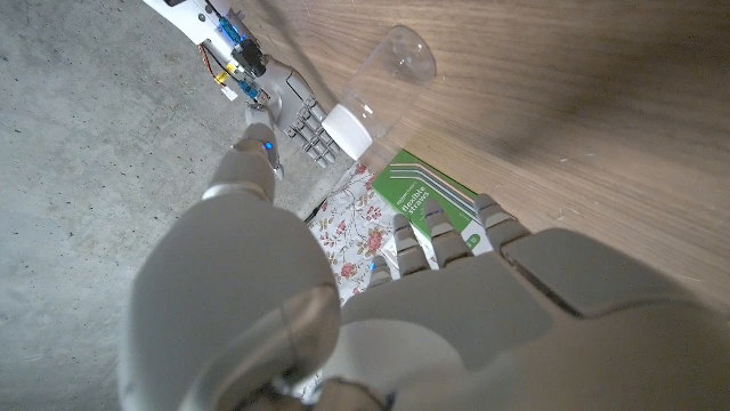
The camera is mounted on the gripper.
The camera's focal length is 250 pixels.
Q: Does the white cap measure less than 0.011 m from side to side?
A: No
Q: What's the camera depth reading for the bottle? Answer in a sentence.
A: The z-distance from the camera to the bottle is 0.176 m.
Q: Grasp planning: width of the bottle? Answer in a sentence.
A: To grasp the bottle, the gripper must open about 0.043 m.
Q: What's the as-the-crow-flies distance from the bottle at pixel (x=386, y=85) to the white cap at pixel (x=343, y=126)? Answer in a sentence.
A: Going straight from the bottle at pixel (x=386, y=85) to the white cap at pixel (x=343, y=126) covers 0.039 m.
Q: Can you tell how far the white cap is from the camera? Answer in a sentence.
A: The depth of the white cap is 0.179 m.
